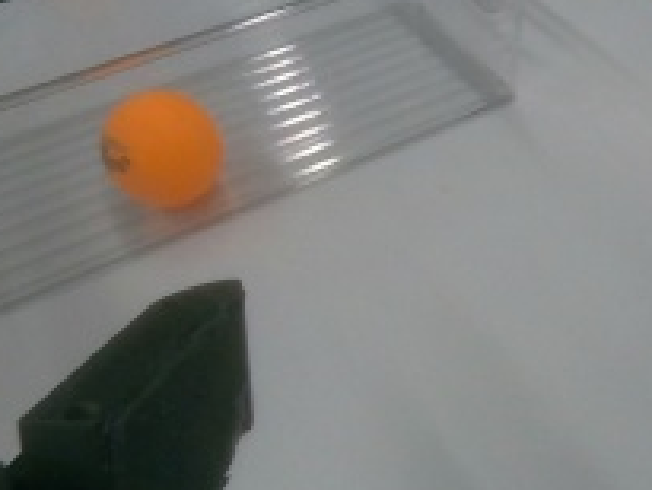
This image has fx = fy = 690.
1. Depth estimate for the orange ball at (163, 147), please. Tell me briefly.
Seen from the camera, the orange ball at (163, 147) lies at a depth of 245 mm.
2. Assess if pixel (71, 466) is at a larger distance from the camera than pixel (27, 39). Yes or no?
no
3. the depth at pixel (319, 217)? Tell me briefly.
Along the camera's viewing axis, pixel (319, 217) is 260 mm out.
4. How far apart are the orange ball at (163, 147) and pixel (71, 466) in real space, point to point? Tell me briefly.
Between the orange ball at (163, 147) and pixel (71, 466), the distance is 200 mm.
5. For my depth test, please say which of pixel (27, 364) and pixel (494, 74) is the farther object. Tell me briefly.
Looking at pixel (27, 364) and pixel (494, 74), the one further back is pixel (494, 74).
